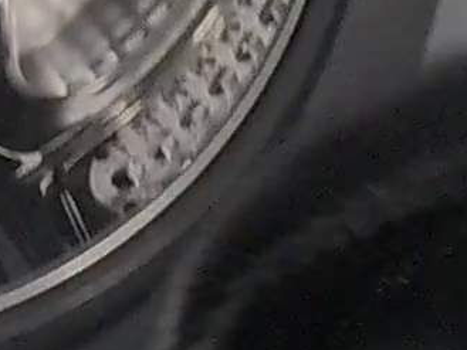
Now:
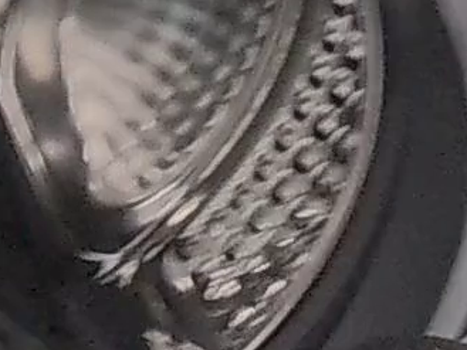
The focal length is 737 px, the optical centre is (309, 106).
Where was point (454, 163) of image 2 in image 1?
out of view
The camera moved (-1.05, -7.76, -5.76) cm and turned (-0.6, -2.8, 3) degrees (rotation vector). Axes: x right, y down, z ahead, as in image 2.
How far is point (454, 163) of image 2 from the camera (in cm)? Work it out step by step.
In image 1: out of view, so can't triangulate
Depth ≈ 23.9 cm
